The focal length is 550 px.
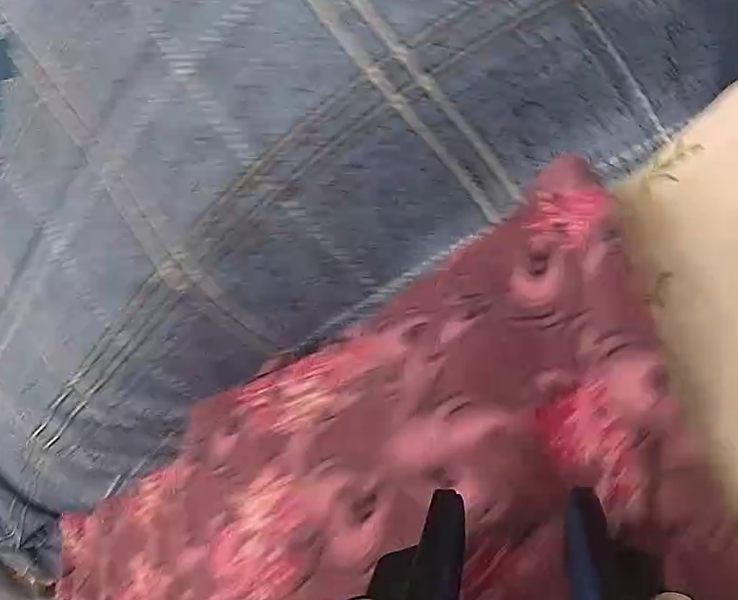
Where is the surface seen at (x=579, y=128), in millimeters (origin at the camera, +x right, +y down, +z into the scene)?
(90, -78, 226)

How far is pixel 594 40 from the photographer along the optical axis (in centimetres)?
20.2

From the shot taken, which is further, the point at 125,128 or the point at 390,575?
the point at 125,128

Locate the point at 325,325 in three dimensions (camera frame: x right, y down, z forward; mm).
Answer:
(-24, 14, 311)

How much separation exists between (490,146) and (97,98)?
23.6 centimetres

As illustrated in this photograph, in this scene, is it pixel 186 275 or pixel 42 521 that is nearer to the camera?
pixel 186 275

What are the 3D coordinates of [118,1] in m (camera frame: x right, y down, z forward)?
(-0.155, -0.172, 0.265)

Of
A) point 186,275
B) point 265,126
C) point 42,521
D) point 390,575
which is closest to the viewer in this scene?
point 390,575

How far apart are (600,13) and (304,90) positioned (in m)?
0.137

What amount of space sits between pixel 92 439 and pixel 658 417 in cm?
44.1

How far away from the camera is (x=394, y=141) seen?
250 millimetres

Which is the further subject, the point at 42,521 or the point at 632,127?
the point at 42,521

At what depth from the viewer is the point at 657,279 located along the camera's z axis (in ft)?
0.482

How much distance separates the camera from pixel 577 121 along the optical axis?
0.735 feet

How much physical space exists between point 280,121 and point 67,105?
0.162m

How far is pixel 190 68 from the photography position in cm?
26.7

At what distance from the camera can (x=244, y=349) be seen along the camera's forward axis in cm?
33.4

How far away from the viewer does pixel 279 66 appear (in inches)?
9.84

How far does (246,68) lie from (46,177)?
0.175 meters

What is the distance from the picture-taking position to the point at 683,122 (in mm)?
203

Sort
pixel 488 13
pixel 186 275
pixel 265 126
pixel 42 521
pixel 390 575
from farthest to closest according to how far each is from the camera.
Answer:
pixel 42 521
pixel 186 275
pixel 265 126
pixel 488 13
pixel 390 575

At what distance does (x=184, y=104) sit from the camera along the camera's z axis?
275mm

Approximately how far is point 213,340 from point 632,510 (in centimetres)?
27.8
